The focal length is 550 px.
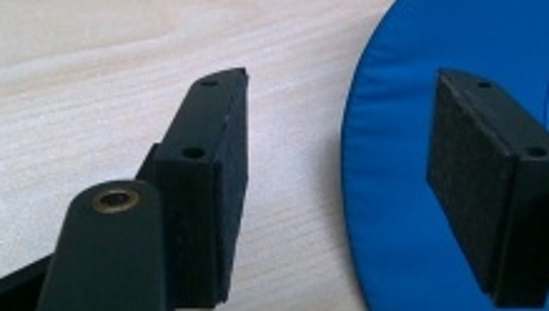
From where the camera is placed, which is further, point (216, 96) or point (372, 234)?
point (372, 234)

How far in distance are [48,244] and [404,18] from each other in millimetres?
113

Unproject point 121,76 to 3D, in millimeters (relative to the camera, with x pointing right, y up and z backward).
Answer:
(-47, 25, -170)

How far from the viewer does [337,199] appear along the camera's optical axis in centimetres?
16.0

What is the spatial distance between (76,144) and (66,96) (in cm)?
1.7

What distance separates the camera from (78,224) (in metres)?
0.071

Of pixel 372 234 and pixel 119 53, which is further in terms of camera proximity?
pixel 119 53

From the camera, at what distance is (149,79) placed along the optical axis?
17.0 centimetres

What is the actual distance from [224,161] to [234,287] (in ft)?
0.219

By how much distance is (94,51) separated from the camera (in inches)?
6.79

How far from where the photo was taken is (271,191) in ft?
0.520

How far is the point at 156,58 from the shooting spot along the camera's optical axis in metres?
0.174

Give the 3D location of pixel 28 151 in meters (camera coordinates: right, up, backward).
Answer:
(-0.068, 0.001, -0.155)

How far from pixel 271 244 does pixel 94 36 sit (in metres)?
0.088

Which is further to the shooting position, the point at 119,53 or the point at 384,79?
the point at 119,53

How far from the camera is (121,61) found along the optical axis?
0.172 m

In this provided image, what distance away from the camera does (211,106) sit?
95 millimetres
